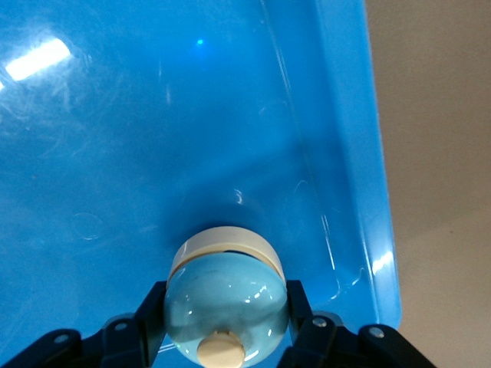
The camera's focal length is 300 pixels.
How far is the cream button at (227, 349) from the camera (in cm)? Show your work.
True size ≈ 1.8 cm
Edges: (197, 349), (244, 349)
Apparent size = 244 − 197 = 47 px
Depth = focal length × true size / apparent size = 300 × 1.8 / 47 = 11.5 cm
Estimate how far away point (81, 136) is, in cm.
12.7
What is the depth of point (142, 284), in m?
0.171
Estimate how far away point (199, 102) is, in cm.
12.4
